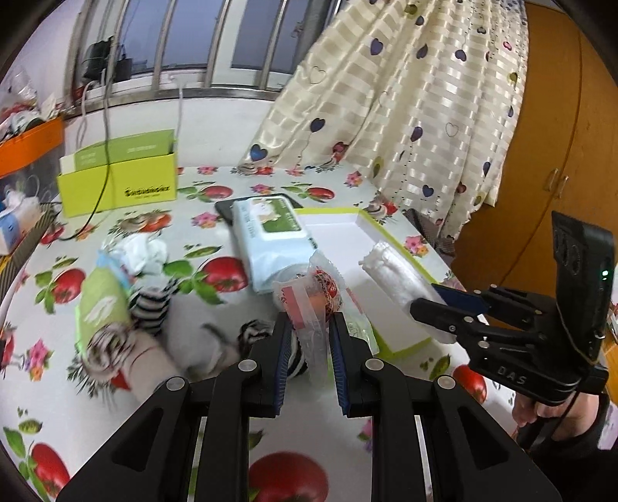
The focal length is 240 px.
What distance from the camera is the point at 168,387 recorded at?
0.061 metres

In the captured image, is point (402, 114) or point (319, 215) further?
point (402, 114)

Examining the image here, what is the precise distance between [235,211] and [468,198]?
91.3 cm

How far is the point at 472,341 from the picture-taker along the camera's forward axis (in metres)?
0.115

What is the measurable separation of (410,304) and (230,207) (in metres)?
0.341

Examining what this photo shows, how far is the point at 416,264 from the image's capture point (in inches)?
13.78

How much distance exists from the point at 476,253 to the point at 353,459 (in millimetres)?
1044

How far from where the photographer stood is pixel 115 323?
12.9 centimetres

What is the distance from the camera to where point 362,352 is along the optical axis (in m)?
0.087

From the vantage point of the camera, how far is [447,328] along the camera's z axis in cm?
14.3

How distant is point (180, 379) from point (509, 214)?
3.703 feet

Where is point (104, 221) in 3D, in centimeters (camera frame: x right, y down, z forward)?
(-37.1, -6.9, 31.4)

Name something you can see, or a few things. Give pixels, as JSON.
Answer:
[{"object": "tablecloth", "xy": [219, 473]}, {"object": "clear snack packet", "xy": [314, 297]}]

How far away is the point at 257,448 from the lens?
0.483ft

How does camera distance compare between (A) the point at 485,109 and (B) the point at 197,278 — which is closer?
(B) the point at 197,278

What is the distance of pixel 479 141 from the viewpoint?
0.648m

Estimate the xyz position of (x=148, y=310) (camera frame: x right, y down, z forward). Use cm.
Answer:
(-14.0, 4.5, 17.2)

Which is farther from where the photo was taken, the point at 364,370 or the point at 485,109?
the point at 485,109
